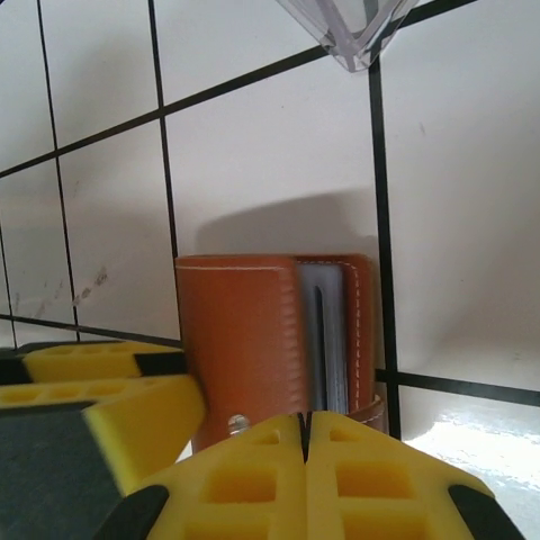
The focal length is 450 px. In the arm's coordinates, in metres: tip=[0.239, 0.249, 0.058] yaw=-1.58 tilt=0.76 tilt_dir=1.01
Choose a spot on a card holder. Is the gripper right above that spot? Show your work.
Card holder: pixel (241, 300)
Going straight down, the gripper lands at: (408, 378)
Offset right in the image ≈ -0.039 m
Offset up in the image ≈ 0.024 m
Image right, in the arm's axes = (cos(yaw), sin(yaw)) = (cos(-1.58), sin(-1.58)) = (-0.009, -1.000)
Image up, in the arm's axes = (-sin(yaw), cos(yaw)) = (1.000, -0.009)
Move = offset right * image right + offset up * image up = -0.039 * (-0.009, -1.000) + 0.024 * (1.000, -0.009) = (0.024, 0.039) m
Goal = tip + move = (0.239, 0.249) + (0.024, 0.039) = (0.263, 0.288) m
Length of the move = sqrt(0.024^2 + 0.039^2) = 0.046 m
Lined up (within 0.02 m)? 0.046 >= 0.02, so no
